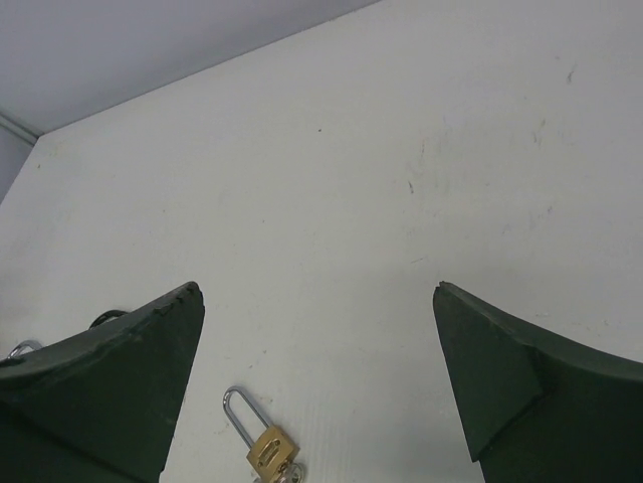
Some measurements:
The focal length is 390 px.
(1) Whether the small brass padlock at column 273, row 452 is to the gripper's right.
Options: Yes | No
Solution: No
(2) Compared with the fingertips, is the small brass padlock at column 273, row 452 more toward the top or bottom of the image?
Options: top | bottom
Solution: bottom
